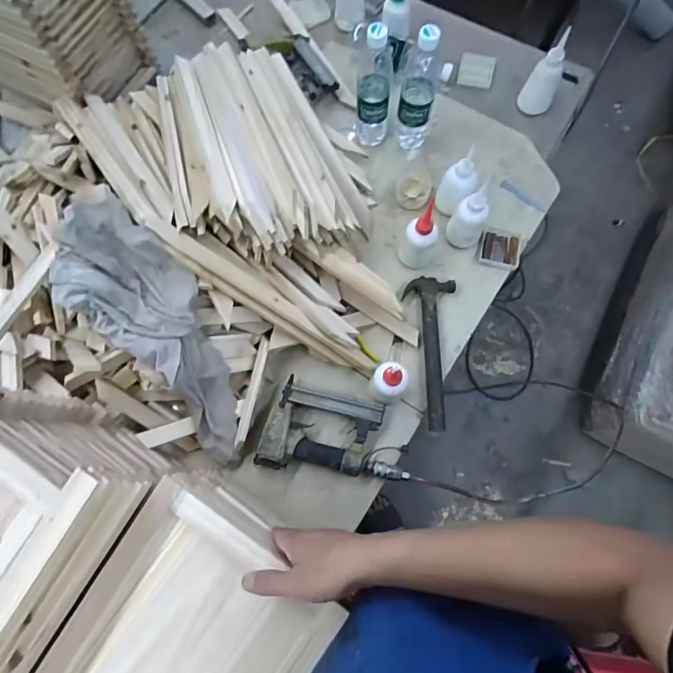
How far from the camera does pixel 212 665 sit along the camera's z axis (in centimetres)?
44.9

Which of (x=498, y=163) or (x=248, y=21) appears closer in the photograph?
(x=498, y=163)

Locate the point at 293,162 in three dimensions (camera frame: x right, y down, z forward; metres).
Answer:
(-0.072, -0.292, 0.704)

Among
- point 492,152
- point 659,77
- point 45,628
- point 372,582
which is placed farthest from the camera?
point 659,77

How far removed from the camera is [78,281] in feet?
1.980

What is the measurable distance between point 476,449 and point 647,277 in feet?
2.520

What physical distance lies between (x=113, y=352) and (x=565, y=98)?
988 mm

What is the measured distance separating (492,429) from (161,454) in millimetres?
1031

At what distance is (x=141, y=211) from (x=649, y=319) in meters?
1.335

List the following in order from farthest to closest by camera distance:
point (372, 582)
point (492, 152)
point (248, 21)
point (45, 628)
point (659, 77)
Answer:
point (659, 77)
point (248, 21)
point (492, 152)
point (45, 628)
point (372, 582)

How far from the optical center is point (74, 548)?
1.419 ft

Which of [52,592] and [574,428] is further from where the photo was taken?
[574,428]

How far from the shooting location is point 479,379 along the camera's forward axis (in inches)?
54.46

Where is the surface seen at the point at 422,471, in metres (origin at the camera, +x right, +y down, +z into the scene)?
(0.263, 0.413, 1.281)

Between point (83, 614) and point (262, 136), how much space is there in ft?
2.324

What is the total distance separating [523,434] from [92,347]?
1.229m

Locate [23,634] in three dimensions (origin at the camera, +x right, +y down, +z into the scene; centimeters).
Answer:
(-31.1, 29.6, 41.7)

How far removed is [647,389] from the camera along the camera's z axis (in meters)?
1.047

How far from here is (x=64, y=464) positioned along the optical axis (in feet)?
1.547

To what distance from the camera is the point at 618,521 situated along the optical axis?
1.247 metres

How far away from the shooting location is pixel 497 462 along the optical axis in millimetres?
1306

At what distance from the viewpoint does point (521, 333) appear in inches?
55.94

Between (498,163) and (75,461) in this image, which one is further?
(498,163)
